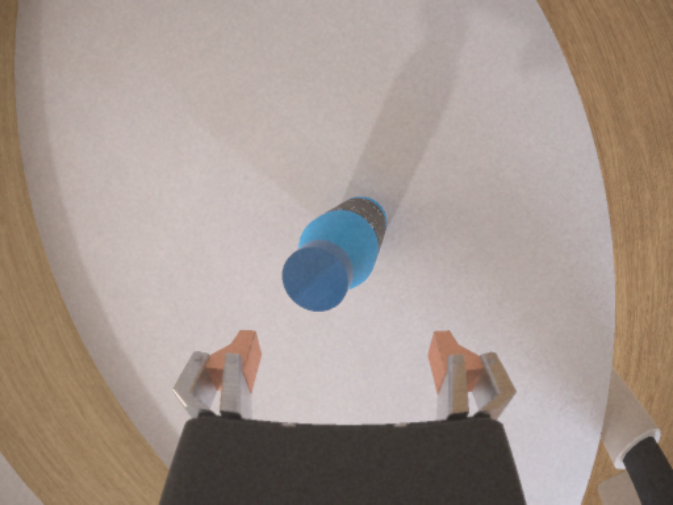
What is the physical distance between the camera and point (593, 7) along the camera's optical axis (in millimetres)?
585

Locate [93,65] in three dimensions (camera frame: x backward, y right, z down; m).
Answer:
(-0.285, -0.334, -0.258)

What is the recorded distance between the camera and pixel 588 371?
0.25m

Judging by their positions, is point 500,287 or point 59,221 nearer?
point 500,287

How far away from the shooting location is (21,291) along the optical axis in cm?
34.2

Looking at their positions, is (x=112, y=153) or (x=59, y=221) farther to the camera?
(x=59, y=221)

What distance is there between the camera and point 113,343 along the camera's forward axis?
40.8 centimetres

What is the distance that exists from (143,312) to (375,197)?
336mm

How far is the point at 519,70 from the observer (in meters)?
0.20

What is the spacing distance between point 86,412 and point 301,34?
0.66 metres

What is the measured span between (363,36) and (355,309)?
24.9 centimetres

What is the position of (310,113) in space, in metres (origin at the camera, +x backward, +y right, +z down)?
(-0.252, -0.022, -0.120)

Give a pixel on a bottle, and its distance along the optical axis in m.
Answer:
(327, 263), 0.131 m

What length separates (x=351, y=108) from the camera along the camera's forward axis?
24.4 cm

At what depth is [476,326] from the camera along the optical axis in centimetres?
27.1

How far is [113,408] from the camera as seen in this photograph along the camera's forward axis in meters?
0.45

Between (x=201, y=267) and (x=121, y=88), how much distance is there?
9.83 inches

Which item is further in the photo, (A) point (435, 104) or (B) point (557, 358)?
(B) point (557, 358)
